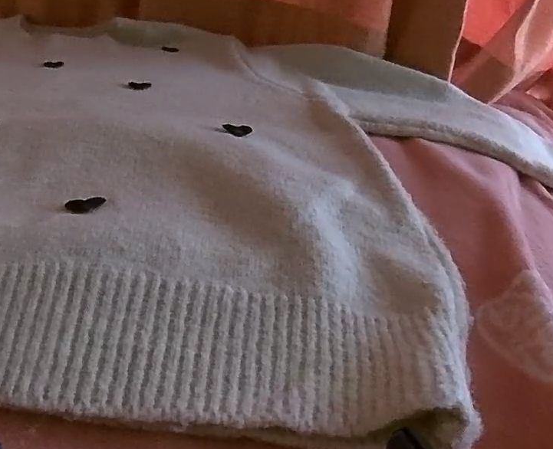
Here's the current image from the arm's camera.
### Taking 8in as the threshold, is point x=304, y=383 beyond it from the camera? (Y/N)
N

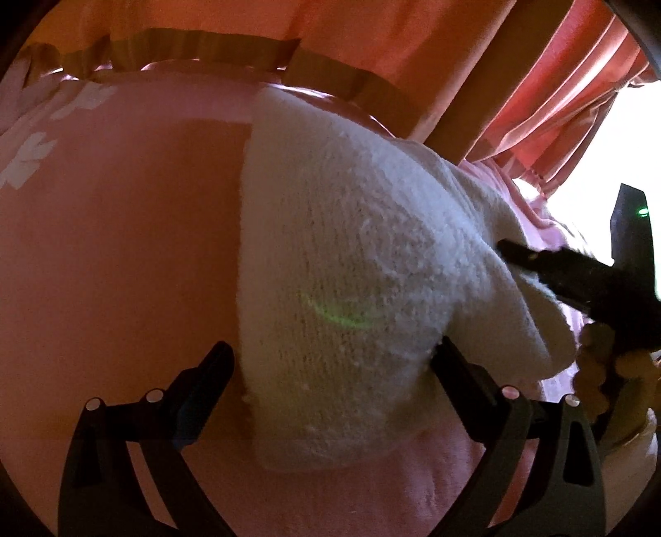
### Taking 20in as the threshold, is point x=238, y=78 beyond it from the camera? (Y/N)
N

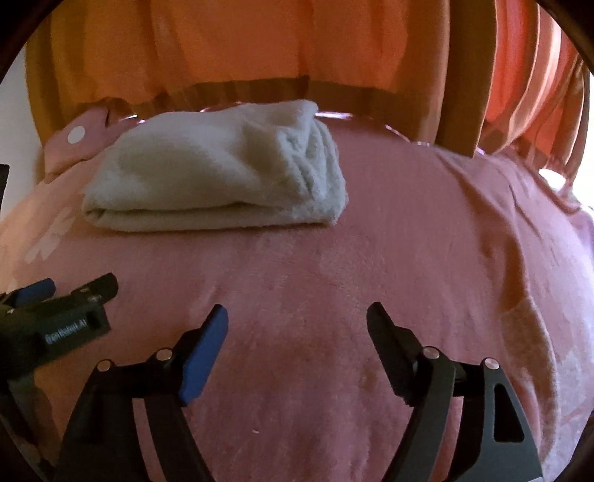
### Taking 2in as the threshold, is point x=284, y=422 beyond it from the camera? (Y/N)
Y

